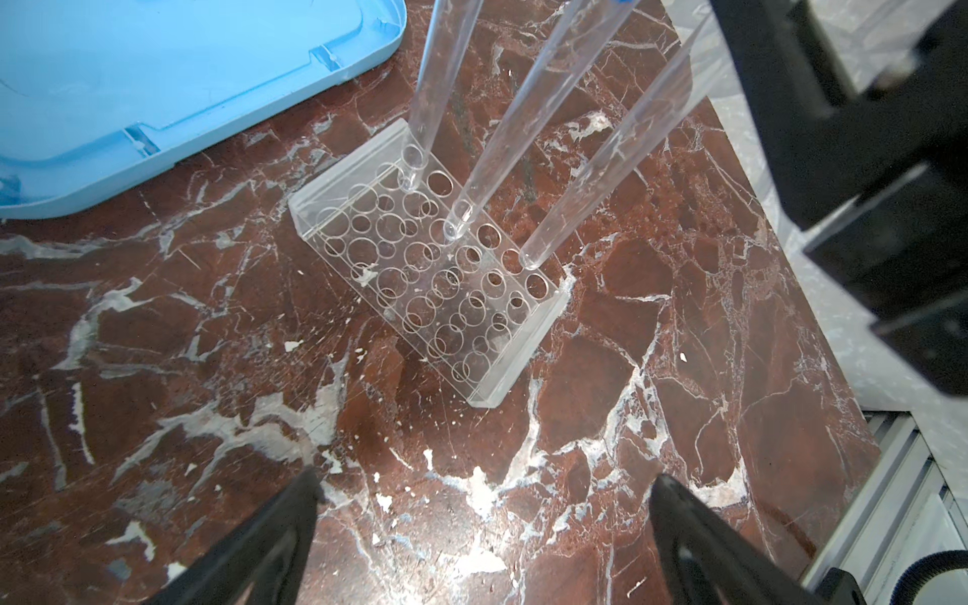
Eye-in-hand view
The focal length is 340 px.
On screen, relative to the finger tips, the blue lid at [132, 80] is higher.
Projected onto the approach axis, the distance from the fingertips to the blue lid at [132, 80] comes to 13.7 cm.
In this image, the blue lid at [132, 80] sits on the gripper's left.
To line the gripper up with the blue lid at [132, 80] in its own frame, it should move 17.1 cm left and 10.4 cm up.
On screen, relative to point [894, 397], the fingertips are lower.
